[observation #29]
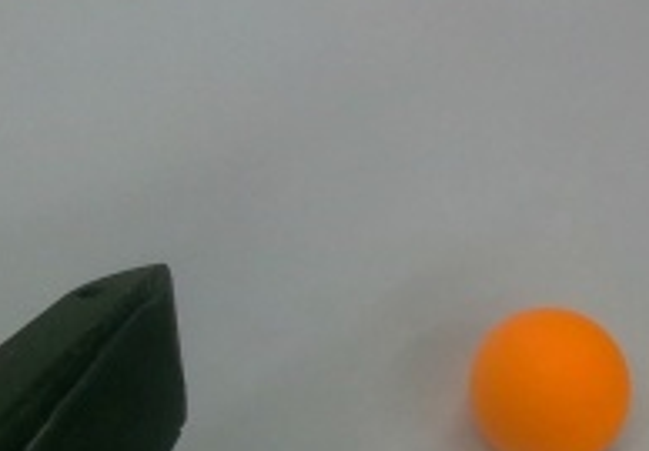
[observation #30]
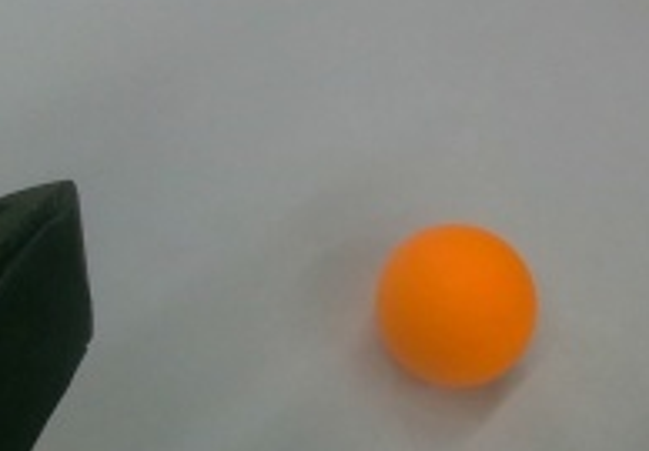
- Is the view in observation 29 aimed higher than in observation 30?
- Yes
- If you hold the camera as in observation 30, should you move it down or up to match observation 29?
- Up
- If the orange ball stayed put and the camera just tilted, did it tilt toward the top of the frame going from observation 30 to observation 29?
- Yes
